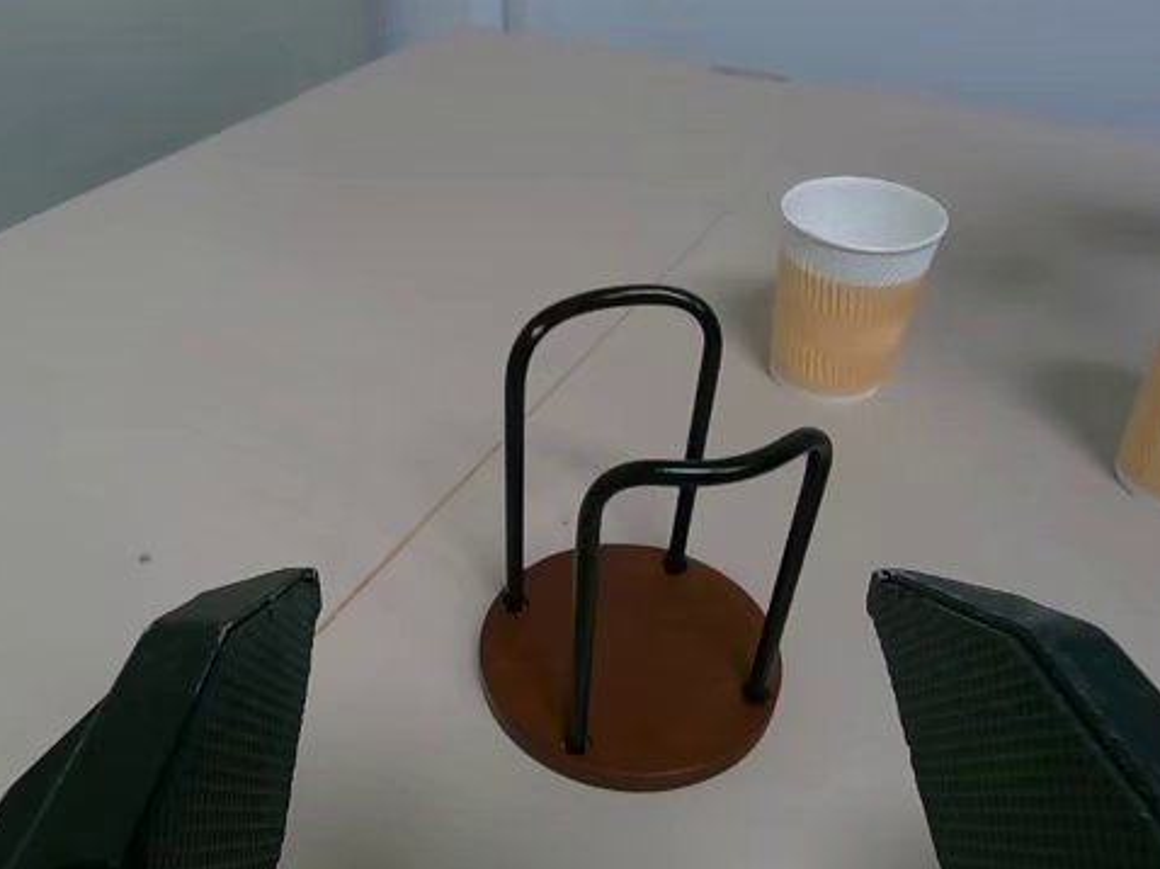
[request] In a 1x2 grid whose cells are indexed by increasing x, which cell contains the cup, column 0 or column 1?
[reply] Column 1.
[request] Would you need to subtract from the cup's x-coordinate to reach the centre's x?
[reply] Yes.
